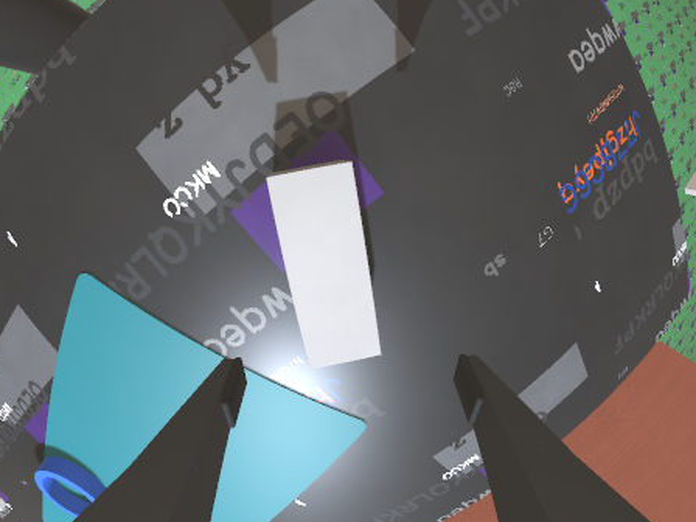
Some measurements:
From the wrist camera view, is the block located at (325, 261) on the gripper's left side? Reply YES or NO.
YES

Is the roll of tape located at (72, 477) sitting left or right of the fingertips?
left

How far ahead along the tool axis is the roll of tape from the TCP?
3.6 cm

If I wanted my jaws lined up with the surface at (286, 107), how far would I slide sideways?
left 3.4 cm

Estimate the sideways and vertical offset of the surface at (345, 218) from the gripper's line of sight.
left 0.0 cm; up 2.0 cm

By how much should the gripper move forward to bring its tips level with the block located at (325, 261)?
7.8 cm

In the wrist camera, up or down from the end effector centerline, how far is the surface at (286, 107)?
up 7.3 cm

